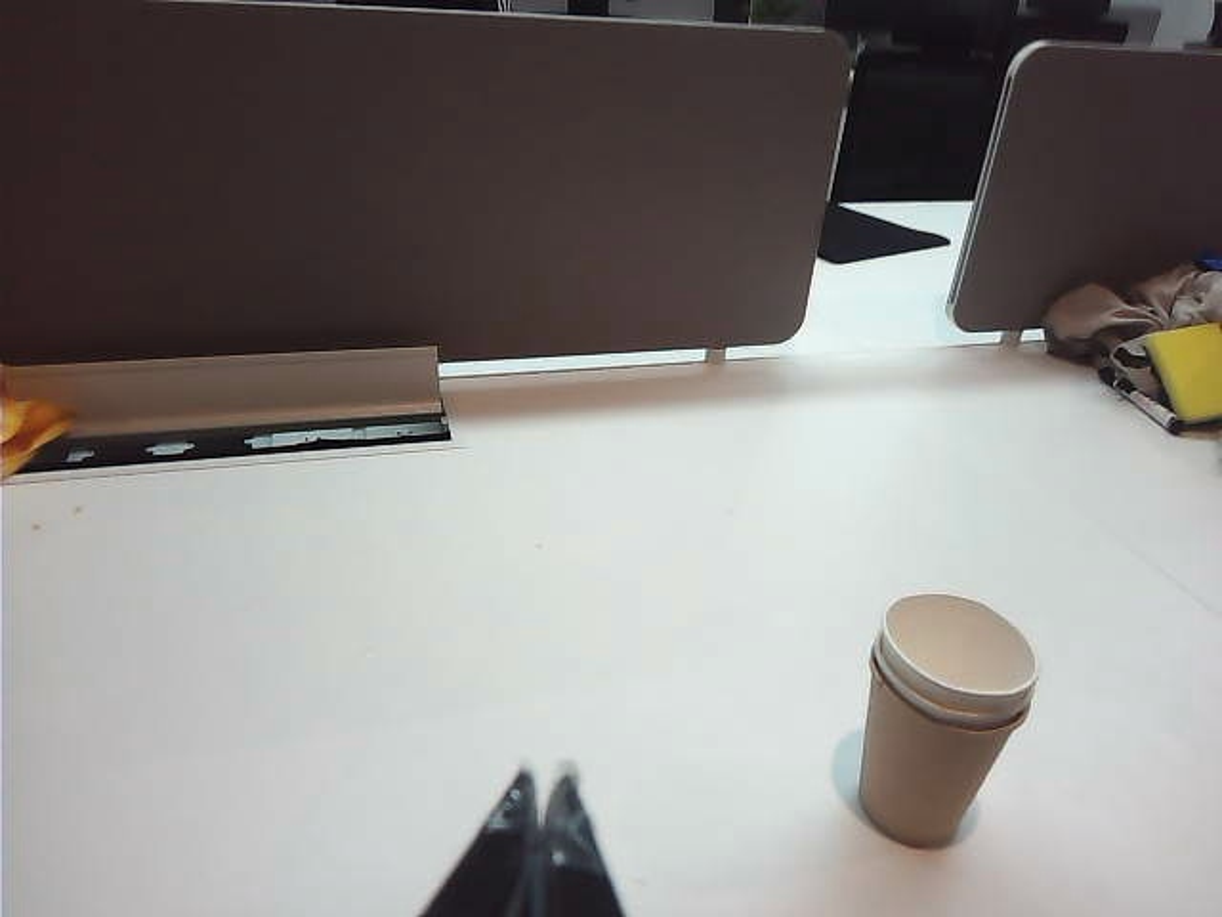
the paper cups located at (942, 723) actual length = 13.1 centimetres
